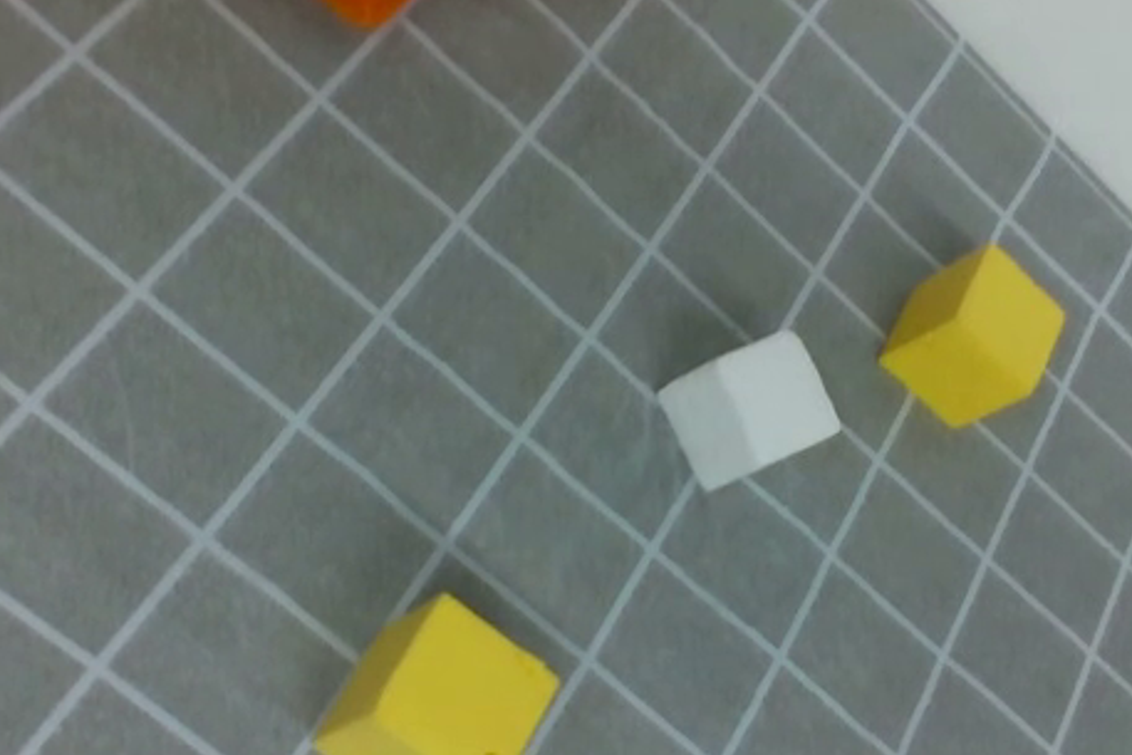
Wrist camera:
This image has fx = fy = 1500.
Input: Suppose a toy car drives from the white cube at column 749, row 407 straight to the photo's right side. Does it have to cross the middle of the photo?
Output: no
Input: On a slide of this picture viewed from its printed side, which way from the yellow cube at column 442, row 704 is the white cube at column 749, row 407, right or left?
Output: right
